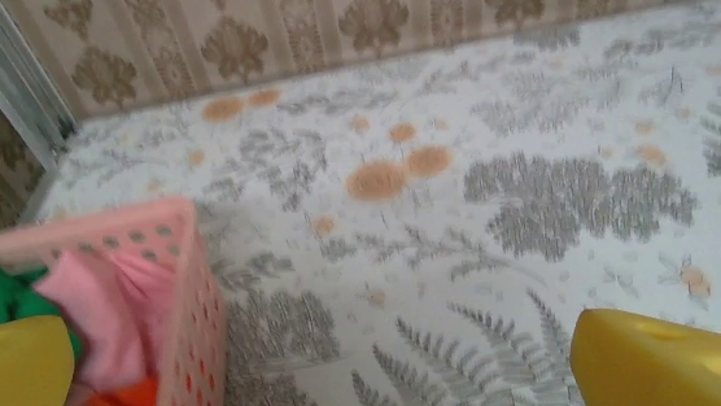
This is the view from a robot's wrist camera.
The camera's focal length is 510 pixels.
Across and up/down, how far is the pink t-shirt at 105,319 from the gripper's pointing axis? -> Go 9.8 centimetres left and 10.2 centimetres down.
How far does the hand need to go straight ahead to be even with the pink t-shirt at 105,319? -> Estimated 10.8 centimetres.
